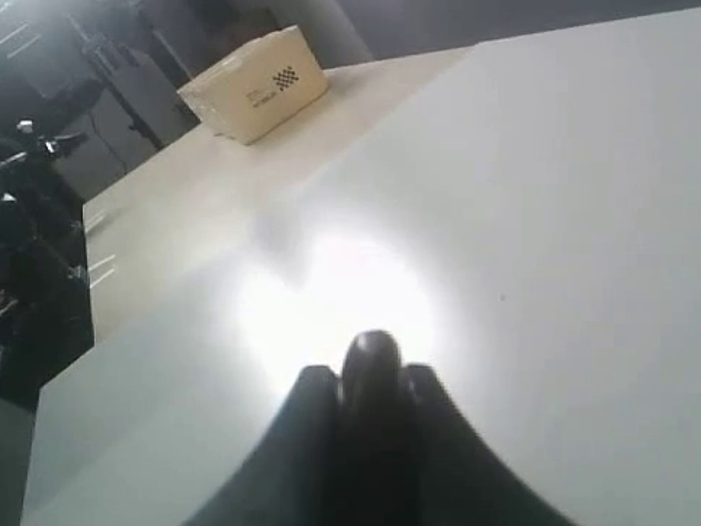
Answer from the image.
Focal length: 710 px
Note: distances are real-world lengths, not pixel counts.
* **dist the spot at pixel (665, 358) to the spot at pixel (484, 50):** 0.78 m
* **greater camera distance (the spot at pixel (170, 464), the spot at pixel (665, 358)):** The spot at pixel (170, 464)
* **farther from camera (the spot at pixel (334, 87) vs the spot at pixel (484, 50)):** The spot at pixel (334, 87)
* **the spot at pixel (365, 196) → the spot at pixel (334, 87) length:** 0.76 m
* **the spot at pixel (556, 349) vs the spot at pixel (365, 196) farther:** The spot at pixel (365, 196)
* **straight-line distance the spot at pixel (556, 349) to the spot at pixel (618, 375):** 0.05 m
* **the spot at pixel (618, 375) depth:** 0.36 m
